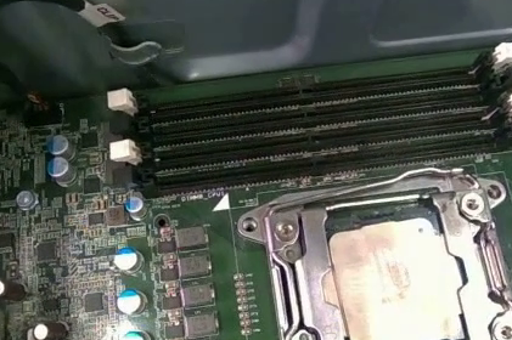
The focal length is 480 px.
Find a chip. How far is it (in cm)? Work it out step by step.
Location: (202, 326)
Opposite edges: (187, 327), (217, 323)
Span in pixels = sqrt((217 - 187)^2 + (327 - 323)^2) = 30 px
Real span ≈ 1.0 cm
Distance from the camera = focal length * real span / span in pixels = 480 * 1.0 / 30 = 16.0 cm
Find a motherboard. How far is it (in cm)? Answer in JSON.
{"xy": [147, 270], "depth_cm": 17.7}
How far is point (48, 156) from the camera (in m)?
0.184
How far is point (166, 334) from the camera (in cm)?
17.0
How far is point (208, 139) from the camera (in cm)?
18.9
